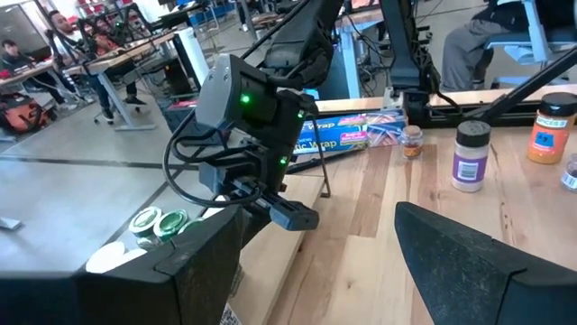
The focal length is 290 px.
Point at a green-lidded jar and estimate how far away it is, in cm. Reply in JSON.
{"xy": [173, 220], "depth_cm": 36.4}
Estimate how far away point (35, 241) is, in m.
2.10
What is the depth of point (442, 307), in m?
0.08
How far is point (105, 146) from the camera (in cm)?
330.4
